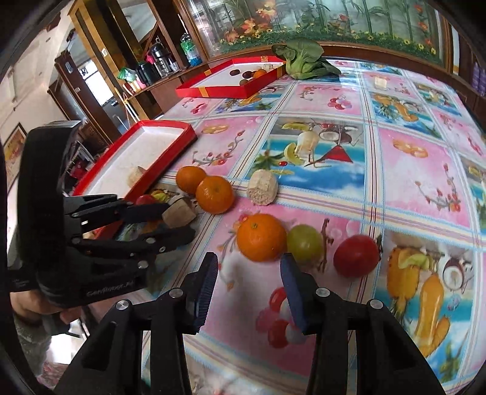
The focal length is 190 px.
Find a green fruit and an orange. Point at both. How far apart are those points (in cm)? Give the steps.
Green fruit: at (304, 240), depth ~ 11.9 cm
Orange: at (262, 235), depth ~ 12.2 cm
Gap in the image plane ~ 2.8 cm
Depth gap = 12.2 - 11.9 = 0.3 cm
Distance = sqrt(gap in the image plane**2 + depth gap**2) = sqrt(2.8**2 + 0.3**2) = 2.8 cm
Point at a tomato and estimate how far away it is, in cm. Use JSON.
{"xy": [357, 255], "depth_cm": 9.9}
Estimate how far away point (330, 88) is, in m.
0.28
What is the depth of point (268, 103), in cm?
28.9
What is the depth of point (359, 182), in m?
0.15
